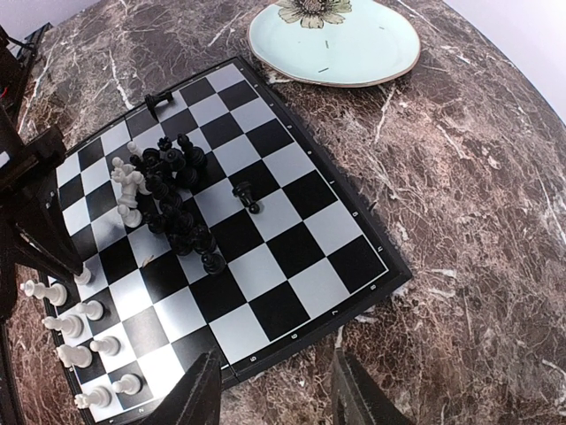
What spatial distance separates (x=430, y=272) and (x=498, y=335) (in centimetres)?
8.4

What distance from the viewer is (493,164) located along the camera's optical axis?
0.24 metres

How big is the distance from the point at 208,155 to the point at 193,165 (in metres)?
0.02

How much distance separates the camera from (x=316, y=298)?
0.20 meters

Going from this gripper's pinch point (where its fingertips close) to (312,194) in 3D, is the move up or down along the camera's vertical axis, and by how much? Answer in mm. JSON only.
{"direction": "up", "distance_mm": 66}

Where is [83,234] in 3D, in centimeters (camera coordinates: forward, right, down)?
(23.3, -17.0, 1.9)

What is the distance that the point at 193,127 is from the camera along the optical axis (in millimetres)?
264

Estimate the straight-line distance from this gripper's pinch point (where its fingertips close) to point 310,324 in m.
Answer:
0.10

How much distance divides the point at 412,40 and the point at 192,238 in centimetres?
31.6

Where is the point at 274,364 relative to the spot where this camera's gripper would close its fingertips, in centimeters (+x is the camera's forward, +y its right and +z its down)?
(9.2, -0.1, 4.9)

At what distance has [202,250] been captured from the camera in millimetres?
211

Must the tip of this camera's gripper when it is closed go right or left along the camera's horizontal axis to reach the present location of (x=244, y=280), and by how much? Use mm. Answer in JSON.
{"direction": "left", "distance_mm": 22}

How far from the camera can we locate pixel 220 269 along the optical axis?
0.686 feet

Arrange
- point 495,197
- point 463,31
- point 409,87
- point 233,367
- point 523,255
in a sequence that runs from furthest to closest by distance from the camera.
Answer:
point 463,31, point 409,87, point 495,197, point 523,255, point 233,367

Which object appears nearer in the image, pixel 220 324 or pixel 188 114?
pixel 220 324

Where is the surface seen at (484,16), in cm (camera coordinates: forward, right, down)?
(32.7, 32.8, -30.8)

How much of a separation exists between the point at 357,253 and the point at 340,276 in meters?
0.02

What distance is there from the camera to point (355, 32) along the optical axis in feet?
1.03

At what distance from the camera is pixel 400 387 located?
18.3 centimetres

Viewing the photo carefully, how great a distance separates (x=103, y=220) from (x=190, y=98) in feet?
0.47

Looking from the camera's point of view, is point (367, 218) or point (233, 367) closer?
point (233, 367)

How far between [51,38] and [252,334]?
673 millimetres

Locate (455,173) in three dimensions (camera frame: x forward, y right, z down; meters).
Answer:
(0.243, 0.165, -0.037)

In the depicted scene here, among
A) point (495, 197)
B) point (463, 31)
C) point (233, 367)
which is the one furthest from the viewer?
point (463, 31)

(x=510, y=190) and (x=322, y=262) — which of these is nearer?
(x=322, y=262)

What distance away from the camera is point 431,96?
27.8 cm

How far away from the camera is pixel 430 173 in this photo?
0.24 metres
